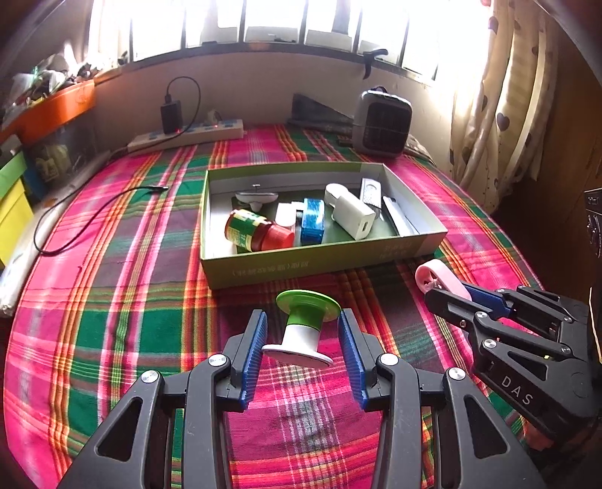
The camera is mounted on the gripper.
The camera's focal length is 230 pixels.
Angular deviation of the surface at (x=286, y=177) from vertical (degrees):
11 degrees
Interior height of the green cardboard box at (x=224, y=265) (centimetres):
3.4 centimeters
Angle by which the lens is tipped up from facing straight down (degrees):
46 degrees
